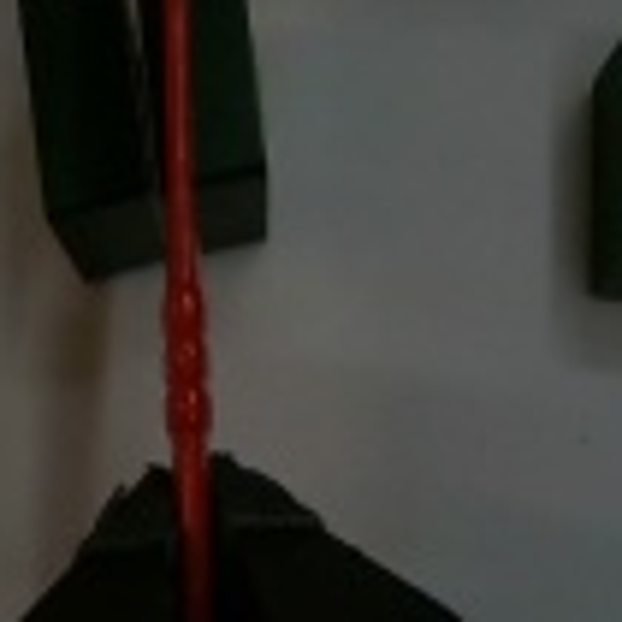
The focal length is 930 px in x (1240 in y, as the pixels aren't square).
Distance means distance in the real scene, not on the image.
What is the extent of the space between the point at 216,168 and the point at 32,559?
0.068m

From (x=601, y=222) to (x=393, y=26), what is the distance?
0.048 metres

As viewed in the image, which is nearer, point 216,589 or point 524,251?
point 216,589

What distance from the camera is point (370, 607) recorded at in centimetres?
9.5

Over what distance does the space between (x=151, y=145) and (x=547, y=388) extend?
8.2cm

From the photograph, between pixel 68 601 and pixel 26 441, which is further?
pixel 26 441

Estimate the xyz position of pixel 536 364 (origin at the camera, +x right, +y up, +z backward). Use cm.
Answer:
(4.1, -0.8, -18.2)

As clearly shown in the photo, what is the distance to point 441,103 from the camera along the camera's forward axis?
189 mm

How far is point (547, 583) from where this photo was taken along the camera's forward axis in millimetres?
175

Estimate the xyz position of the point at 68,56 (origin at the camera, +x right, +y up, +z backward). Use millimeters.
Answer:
(-40, 32, -152)

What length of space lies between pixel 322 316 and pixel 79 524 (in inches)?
2.19

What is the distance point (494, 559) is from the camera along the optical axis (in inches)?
6.92

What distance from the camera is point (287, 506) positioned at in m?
0.118

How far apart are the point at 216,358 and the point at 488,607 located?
6.1 centimetres

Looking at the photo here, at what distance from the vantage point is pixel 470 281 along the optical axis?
0.184 metres

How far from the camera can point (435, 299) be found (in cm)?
18.3

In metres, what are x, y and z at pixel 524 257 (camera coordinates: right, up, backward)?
(0.039, 0.007, -0.185)

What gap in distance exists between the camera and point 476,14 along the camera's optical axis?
192mm

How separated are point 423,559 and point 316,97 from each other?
7.0 centimetres

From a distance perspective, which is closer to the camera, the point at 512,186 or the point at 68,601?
the point at 68,601

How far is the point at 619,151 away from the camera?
171mm
